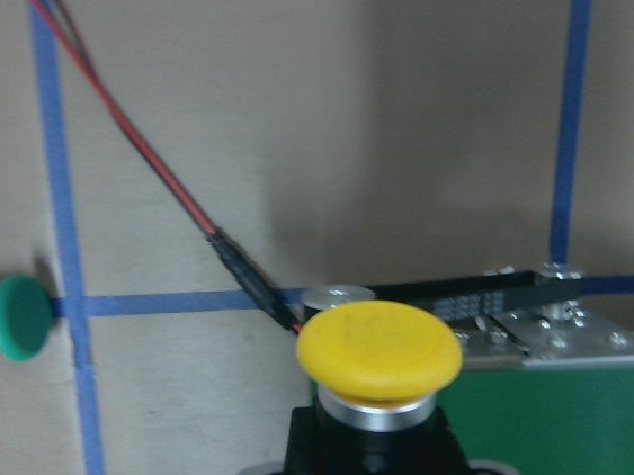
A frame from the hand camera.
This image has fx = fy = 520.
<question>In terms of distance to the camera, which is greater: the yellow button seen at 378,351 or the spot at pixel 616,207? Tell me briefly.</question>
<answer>the spot at pixel 616,207</answer>
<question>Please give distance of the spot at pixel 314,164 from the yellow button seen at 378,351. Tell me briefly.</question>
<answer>Roughly 13.2 centimetres.</answer>
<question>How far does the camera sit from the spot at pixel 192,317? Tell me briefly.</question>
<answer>About 25.8 centimetres.</answer>
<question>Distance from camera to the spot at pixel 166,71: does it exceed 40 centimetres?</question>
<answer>no</answer>
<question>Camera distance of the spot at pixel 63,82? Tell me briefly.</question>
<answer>About 23.5 centimetres.</answer>
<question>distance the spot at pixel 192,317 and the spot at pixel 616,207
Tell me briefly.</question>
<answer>They're about 21.9 centimetres apart.</answer>
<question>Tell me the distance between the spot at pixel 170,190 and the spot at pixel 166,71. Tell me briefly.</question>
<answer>Straight line: 5.3 centimetres.</answer>
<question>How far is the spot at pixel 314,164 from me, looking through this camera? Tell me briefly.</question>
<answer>Its depth is about 24.7 centimetres.</answer>
